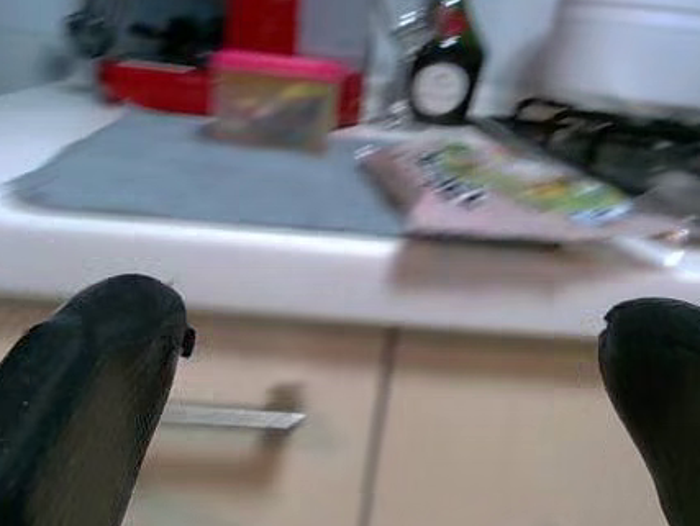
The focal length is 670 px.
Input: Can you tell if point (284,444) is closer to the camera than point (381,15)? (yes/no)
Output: yes
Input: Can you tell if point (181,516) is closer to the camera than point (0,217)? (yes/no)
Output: no
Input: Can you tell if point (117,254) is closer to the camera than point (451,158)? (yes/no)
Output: yes
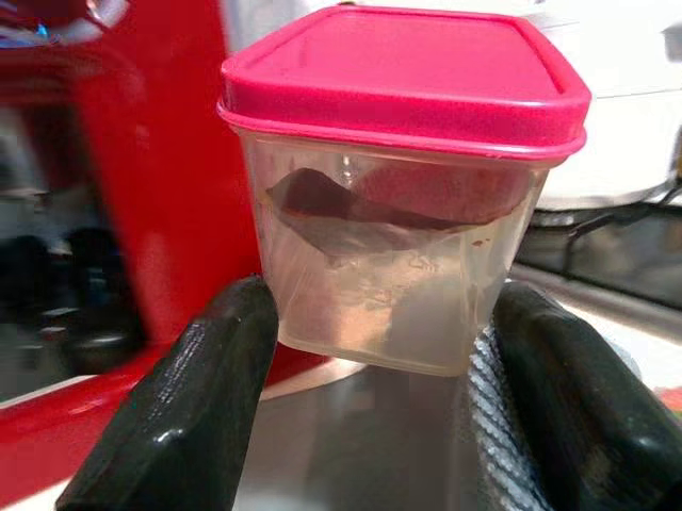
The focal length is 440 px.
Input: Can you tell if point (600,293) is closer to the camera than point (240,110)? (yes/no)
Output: no
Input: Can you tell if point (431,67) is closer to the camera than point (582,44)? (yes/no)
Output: yes
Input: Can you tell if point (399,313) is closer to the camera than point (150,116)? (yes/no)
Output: yes
